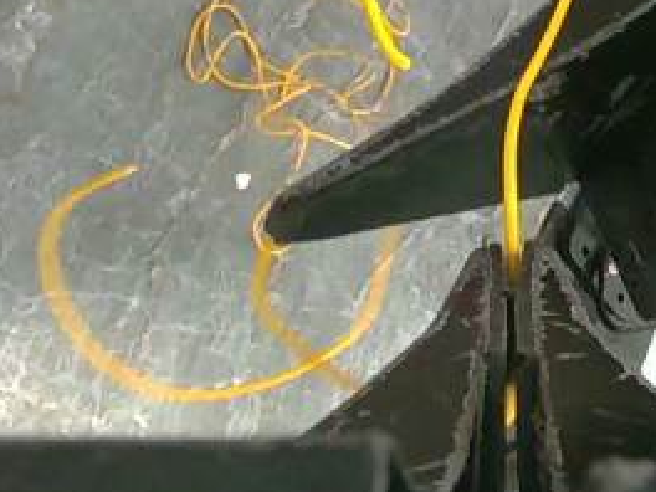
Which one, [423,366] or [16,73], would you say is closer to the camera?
[423,366]

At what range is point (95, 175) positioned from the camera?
36.8cm

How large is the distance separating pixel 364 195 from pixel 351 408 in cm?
11.5

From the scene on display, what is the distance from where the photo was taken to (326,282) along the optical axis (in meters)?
0.429

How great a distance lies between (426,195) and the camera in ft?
0.677

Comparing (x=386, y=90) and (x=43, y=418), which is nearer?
(x=43, y=418)

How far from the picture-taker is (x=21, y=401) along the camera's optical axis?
34.8cm

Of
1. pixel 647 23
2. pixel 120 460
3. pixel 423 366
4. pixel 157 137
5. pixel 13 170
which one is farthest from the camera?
pixel 157 137

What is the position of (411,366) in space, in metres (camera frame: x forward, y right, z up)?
(0.100, 0.009, -0.012)

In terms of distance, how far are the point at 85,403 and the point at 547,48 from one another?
9.33 inches

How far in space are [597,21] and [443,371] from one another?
9.8 cm

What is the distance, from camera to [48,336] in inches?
13.95

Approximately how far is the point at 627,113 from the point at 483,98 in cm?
4.1

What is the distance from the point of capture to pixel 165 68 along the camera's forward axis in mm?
388

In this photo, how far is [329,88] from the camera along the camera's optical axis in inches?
17.23

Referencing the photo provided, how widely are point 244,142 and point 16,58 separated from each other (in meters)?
0.093

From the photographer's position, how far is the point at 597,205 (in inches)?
8.74

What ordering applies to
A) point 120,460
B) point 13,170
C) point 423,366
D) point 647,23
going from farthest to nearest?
point 13,170 > point 647,23 > point 423,366 > point 120,460

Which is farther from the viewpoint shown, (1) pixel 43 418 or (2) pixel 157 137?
(2) pixel 157 137

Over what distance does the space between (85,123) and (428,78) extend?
17.7cm

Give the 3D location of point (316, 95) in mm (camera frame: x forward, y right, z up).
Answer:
(432, -4, 66)

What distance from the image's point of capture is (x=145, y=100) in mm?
382

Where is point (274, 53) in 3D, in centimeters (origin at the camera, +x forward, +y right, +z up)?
(42.1, -2.2, 8.2)
